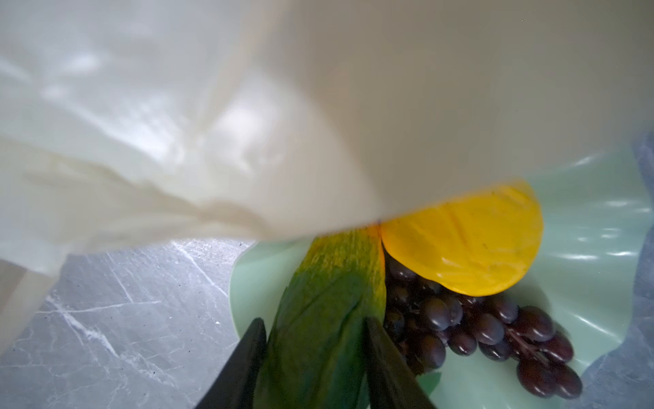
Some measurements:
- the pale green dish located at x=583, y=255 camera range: 14.0 cm
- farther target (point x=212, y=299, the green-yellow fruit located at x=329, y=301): point x=212, y=299
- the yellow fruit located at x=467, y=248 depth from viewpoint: 10.1 cm
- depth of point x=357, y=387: 7.4 cm
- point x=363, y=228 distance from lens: 11.3 cm
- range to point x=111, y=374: 19.2 cm
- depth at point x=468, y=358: 16.9 cm
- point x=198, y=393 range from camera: 20.3 cm
